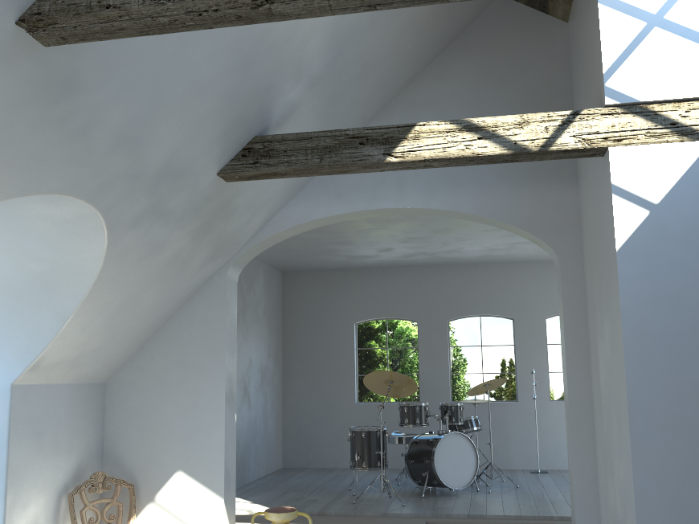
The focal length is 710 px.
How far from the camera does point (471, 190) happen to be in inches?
214

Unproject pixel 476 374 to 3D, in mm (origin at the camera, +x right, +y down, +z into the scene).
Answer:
(1852, 1630, 10343)

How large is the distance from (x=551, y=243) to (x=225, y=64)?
2.80 meters

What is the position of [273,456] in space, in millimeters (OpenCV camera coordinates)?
(-1084, 2783, 10148)

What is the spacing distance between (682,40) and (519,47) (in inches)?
64.6

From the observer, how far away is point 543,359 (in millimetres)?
10102

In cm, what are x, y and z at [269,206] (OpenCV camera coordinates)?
(-61, -42, 548)

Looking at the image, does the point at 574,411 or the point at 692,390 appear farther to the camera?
the point at 574,411

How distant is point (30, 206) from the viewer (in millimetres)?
3744

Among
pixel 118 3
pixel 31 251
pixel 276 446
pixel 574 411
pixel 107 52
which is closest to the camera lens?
pixel 118 3

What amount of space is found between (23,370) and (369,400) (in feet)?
21.6

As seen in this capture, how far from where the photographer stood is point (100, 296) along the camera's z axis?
460cm

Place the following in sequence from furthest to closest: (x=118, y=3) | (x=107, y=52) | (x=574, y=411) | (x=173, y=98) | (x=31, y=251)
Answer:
1. (x=574, y=411)
2. (x=31, y=251)
3. (x=173, y=98)
4. (x=107, y=52)
5. (x=118, y=3)

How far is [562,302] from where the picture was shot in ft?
17.0

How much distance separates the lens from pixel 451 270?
1054 centimetres

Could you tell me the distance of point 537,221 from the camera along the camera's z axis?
531 cm

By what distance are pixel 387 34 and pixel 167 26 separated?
7.95ft

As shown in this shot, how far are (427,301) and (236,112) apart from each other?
22.4ft

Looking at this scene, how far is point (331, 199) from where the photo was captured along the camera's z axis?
5.64m

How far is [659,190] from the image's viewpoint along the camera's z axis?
3.96 m

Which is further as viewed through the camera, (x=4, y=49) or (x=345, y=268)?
(x=345, y=268)

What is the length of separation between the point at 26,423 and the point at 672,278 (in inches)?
162

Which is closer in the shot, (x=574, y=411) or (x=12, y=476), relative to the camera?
(x=12, y=476)
